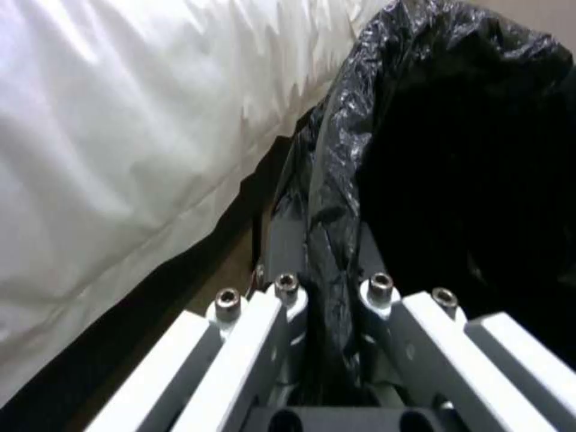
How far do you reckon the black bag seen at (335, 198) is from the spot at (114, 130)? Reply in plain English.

My estimate is 0.216 metres.

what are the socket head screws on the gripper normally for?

They fasten parts together and are tightened with a hex key.

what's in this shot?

A gripper's jaws sit on either side of the edge of an open, crinkled black plastic bag, with puffy white material on the left.

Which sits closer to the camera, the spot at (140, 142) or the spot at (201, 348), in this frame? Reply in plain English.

The spot at (201, 348) sits closer.

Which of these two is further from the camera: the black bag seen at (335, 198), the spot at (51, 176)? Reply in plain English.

The spot at (51, 176), by depth.

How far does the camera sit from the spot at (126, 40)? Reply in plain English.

Roughly 0.244 metres.

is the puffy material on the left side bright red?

No, it's white.

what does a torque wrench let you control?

How tightly a fastener is turned.

